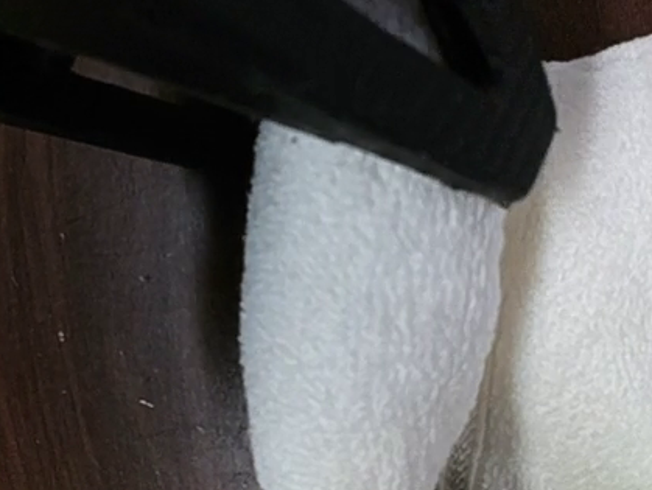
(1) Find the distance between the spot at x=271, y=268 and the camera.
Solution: 7.0 centimetres, roughly.
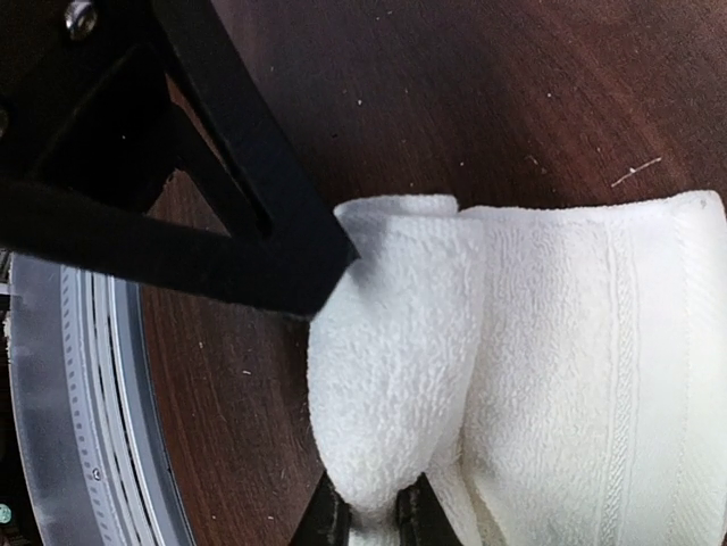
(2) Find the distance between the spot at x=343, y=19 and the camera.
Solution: 14.8 centimetres, roughly.
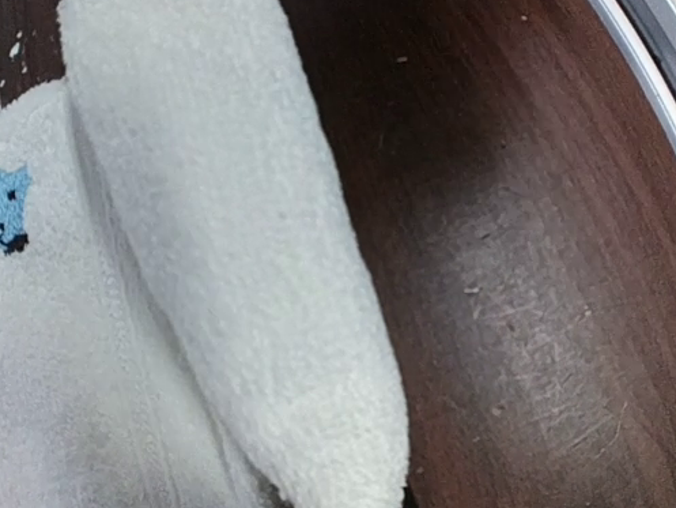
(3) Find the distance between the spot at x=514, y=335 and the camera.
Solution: 11.0 centimetres, roughly.
